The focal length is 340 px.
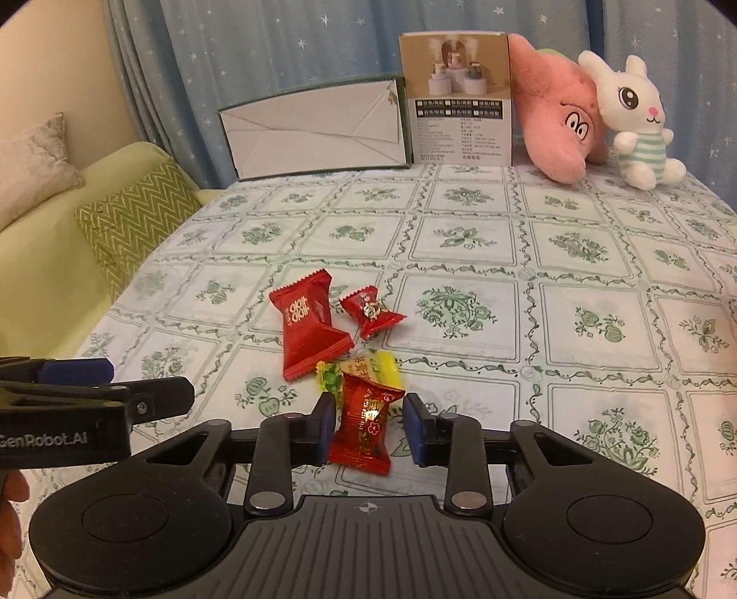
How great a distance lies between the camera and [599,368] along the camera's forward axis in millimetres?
168

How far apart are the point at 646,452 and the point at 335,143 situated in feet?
1.50

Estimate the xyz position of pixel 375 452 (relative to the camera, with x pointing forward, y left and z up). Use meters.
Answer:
(0.155, -0.004, -0.063)

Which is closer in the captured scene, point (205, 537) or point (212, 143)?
point (205, 537)

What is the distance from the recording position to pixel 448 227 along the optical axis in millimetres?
293

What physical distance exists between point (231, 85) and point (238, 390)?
1.05m

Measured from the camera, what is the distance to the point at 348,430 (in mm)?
159

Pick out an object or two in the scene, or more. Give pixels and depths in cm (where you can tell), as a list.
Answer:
- printed carton [456, 99]: 35.2 cm
- yellow-green candy [364, 369]: 18.3 cm
- white flat box [313, 134]: 41.1 cm
- small red candy [371, 311]: 21.1 cm
- white bunny [638, 125]
- large red packet [310, 331]: 20.0 cm

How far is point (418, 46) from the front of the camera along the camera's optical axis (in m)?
0.32

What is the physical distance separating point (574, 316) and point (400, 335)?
0.388 ft

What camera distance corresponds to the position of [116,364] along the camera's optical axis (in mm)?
236

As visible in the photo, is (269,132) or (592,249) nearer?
(592,249)

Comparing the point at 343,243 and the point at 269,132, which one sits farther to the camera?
the point at 269,132

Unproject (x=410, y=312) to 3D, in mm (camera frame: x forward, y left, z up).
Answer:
(227, -29, 4)

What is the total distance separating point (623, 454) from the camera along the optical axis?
0.13 m

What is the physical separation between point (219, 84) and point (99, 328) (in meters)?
0.97

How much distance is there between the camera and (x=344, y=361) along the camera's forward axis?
0.20 metres

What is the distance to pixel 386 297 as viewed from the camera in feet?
0.79
